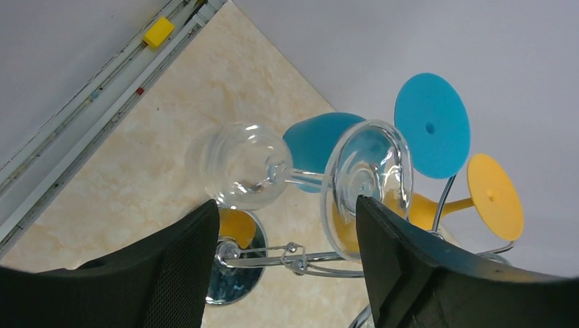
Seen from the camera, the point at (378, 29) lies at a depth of 19.0 inches.
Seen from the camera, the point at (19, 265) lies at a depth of 12.7 inches.
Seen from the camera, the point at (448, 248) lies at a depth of 3.5 inches.
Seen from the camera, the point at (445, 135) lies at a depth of 8.8 inches.
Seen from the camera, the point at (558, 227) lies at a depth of 27.3 inches.
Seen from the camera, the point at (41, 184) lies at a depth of 14.1 inches.
